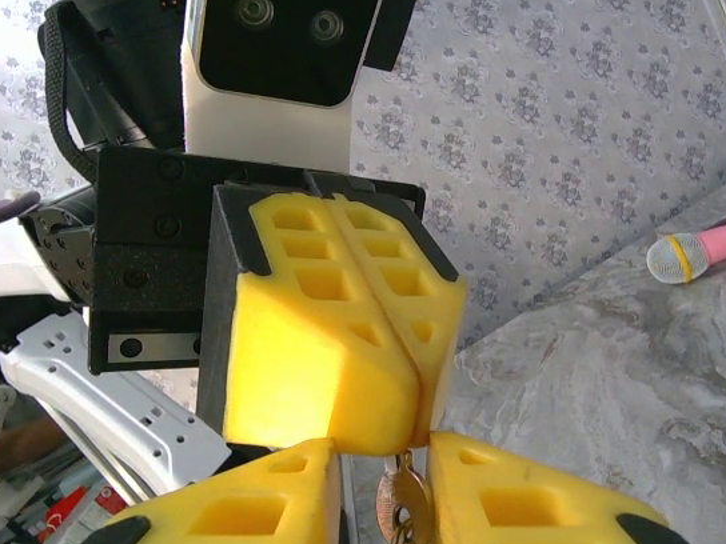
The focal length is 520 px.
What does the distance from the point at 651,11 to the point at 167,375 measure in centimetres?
81.3

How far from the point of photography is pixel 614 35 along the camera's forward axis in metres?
0.672

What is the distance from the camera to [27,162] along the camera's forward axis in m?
0.639

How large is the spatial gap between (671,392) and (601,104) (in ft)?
1.415

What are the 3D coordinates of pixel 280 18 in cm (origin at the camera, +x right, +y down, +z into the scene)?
(-2.1, -6.4, 13.0)

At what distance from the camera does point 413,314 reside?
100 millimetres

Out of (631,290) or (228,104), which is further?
(631,290)

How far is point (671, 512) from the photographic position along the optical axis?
330 mm

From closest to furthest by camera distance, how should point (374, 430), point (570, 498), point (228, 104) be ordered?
point (570, 498)
point (374, 430)
point (228, 104)

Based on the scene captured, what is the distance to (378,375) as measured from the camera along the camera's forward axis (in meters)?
0.085

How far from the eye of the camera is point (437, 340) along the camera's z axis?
96 mm

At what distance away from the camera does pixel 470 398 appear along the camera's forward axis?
0.580 meters

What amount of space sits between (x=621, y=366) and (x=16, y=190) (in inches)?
27.77

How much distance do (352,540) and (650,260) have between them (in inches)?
16.23

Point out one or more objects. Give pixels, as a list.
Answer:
- small brass key [405, 503]

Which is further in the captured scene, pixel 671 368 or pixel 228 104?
pixel 671 368

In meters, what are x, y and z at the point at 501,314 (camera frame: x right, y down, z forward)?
(0.197, 0.060, 0.739)

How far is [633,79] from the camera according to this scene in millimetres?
686
